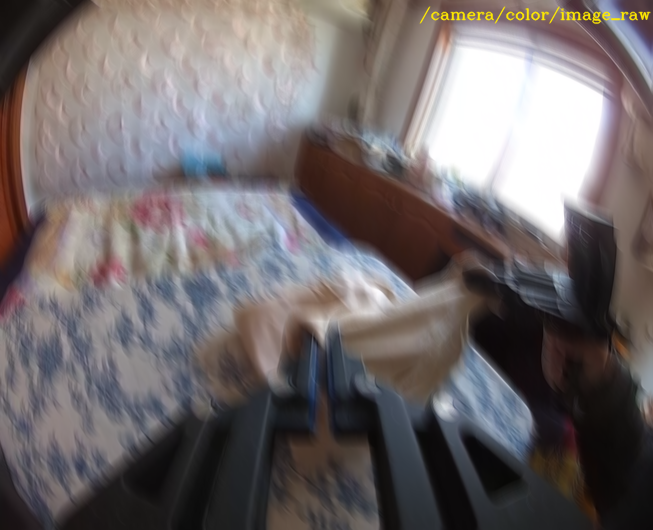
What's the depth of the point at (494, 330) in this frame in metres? 0.667
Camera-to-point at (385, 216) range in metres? 1.490
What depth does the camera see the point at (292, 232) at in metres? 1.040
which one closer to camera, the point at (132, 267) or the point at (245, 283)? point at (245, 283)
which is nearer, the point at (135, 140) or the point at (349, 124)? point at (135, 140)
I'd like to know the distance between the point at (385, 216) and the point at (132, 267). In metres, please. 1.349
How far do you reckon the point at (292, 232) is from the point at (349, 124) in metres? 1.610
